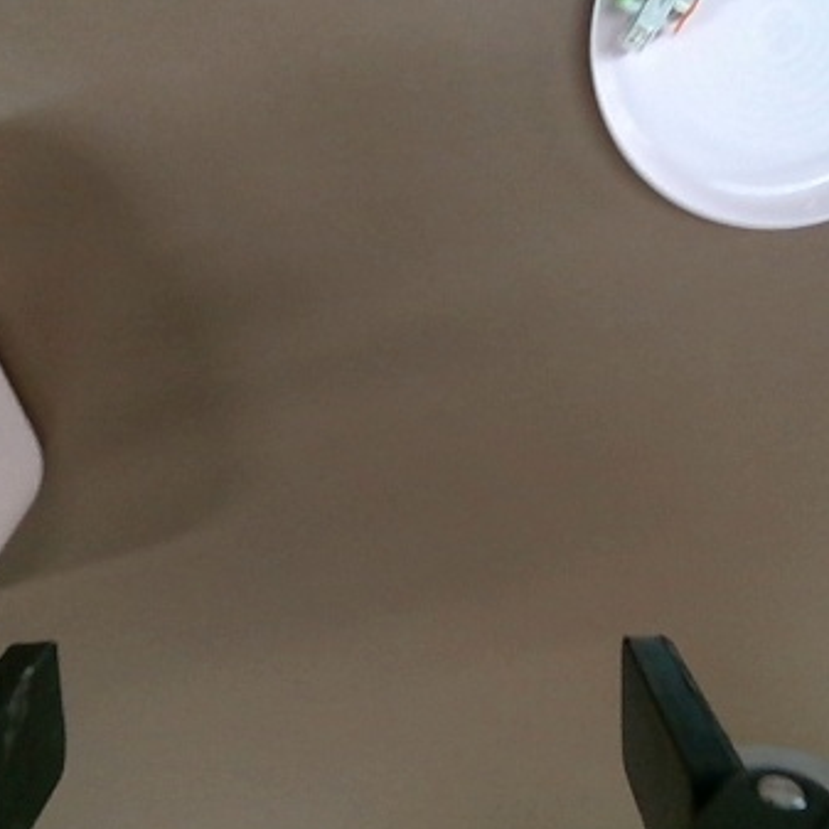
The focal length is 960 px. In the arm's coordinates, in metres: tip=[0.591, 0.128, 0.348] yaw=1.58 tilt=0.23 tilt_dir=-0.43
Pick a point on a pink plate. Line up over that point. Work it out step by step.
Pink plate: pixel (820, 25)
Spot straight below the gripper: (441, 214)
Gap right in the picture ≈ 0.181 m
Gap up in the picture ≈ 0.094 m
Picture right, in the arm's axes = (cos(yaw), sin(yaw)) = (cos(1.58), sin(1.58)) = (-0.009, 1.000)
Picture up, in the arm's axes = (-sin(yaw), cos(yaw)) = (-1.000, -0.009)
Move = gap right · picture right + gap up · picture up = 0.181 · (-0.009, 1.000) + 0.094 · (-1.000, -0.009) = (-0.096, 0.180) m
Target = tip + move = (0.591, 0.128) + (-0.096, 0.180) = (0.495, 0.308) m
Length of the move = √((-0.096)² + 0.180²) = 0.204 m
Already lined up (within 0.02 m)? 0.204 ≥ 0.02, so no
